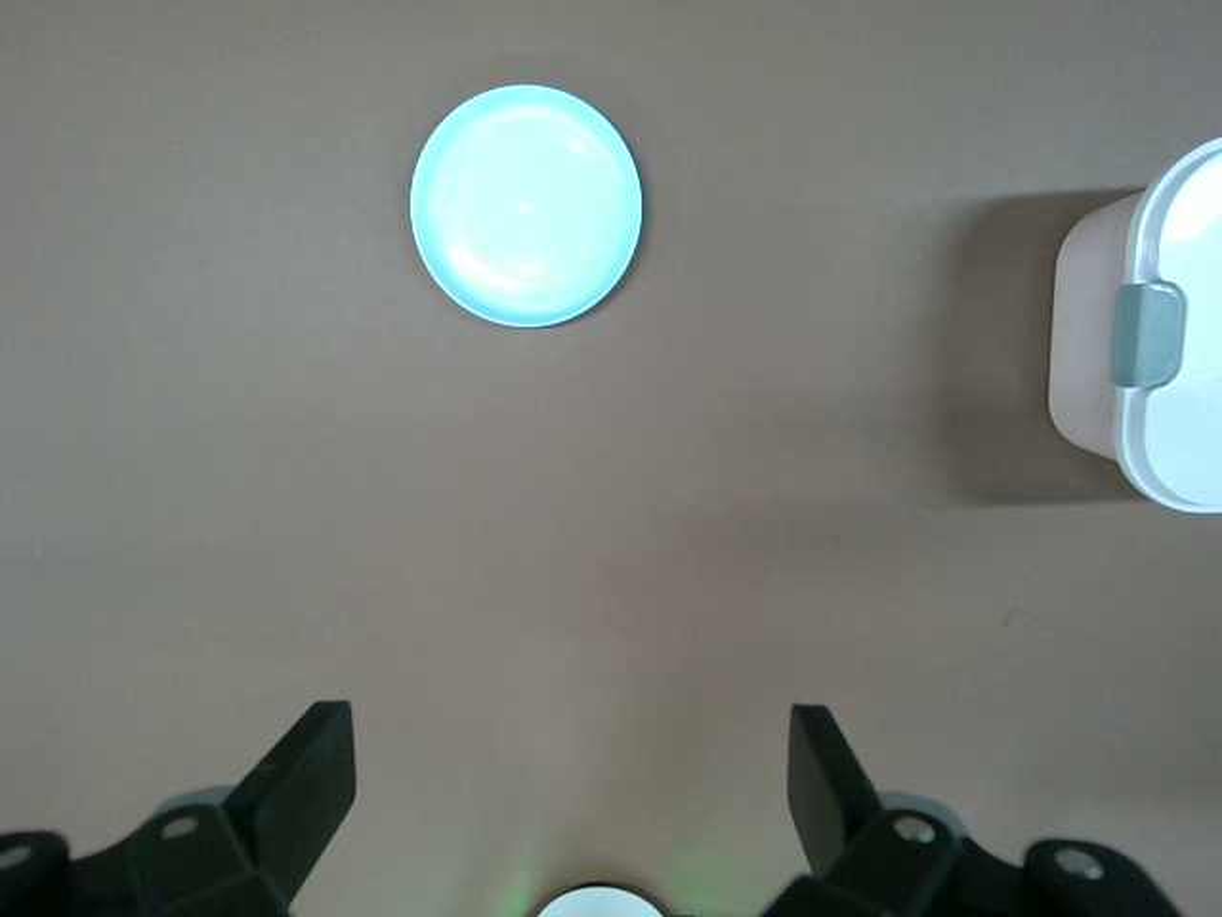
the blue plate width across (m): 0.19
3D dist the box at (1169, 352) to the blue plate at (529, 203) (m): 0.46
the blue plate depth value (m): 0.60
